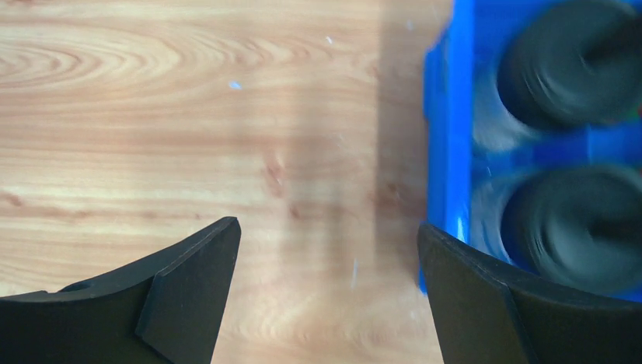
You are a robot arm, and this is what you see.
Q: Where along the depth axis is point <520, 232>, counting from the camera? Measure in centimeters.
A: 15.0 cm
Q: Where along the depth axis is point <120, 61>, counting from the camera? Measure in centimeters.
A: 27.4 cm
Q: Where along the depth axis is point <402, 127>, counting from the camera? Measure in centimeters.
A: 26.2 cm
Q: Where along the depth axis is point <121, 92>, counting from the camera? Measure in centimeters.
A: 27.2 cm
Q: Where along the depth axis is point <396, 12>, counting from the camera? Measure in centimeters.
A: 26.7 cm
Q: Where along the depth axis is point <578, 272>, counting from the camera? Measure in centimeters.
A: 14.1 cm
